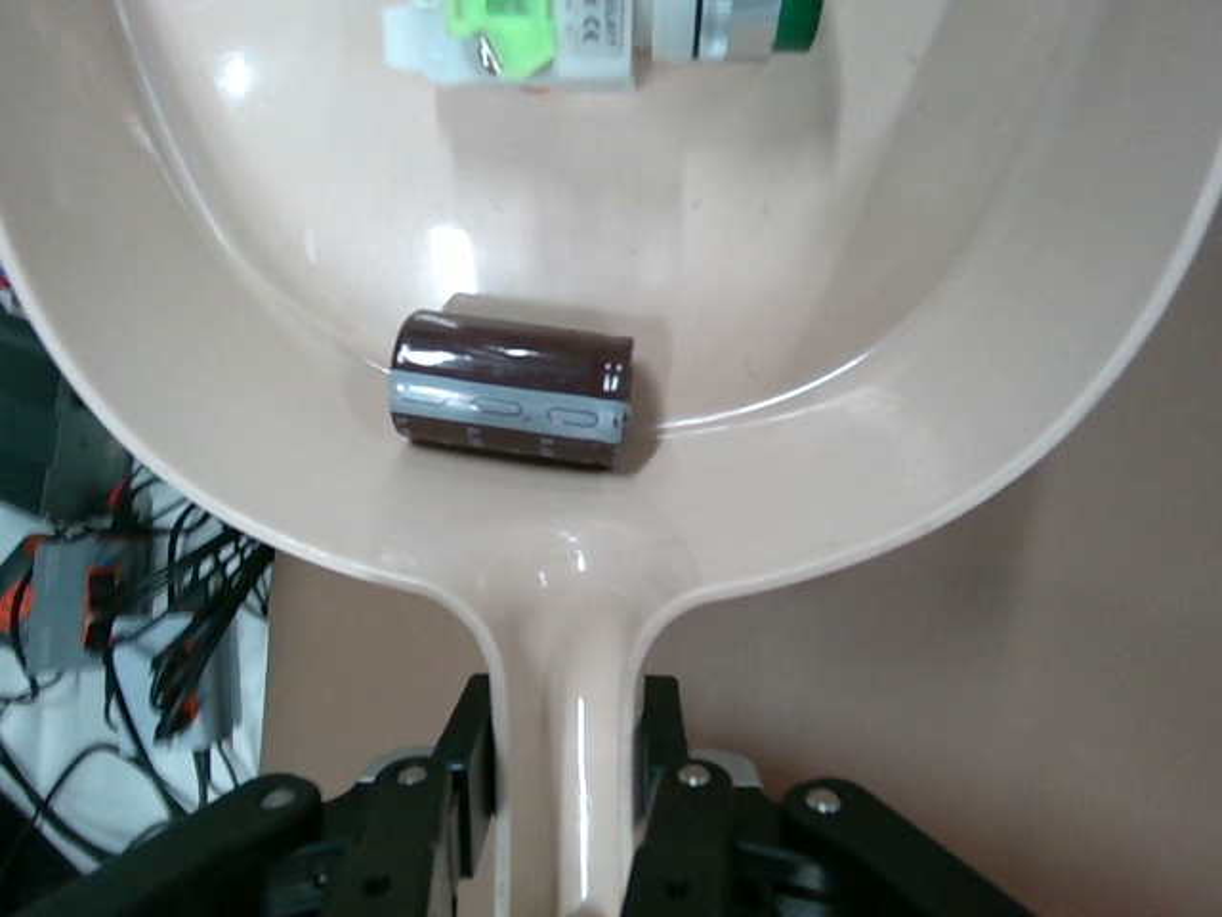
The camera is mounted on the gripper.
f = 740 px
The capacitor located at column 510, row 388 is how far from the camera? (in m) about 0.158 metres
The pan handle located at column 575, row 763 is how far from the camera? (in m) about 0.135 metres
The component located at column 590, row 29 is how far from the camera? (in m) about 0.145 metres
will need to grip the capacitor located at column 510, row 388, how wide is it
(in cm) about 2.8 centimetres
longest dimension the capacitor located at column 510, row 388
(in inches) about 2.0 inches
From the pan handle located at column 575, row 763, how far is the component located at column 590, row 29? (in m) about 0.141 metres
